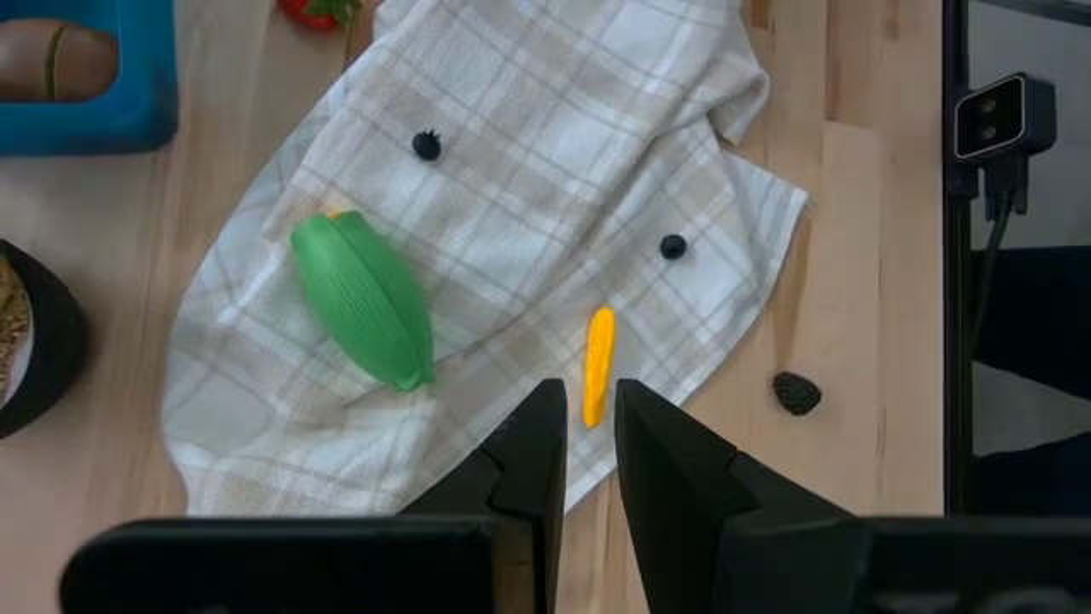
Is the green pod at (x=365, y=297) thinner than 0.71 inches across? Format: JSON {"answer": false}
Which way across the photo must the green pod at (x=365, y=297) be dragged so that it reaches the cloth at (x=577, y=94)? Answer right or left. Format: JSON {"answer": "right"}
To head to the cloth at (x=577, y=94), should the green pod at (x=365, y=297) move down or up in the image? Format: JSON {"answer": "up"}
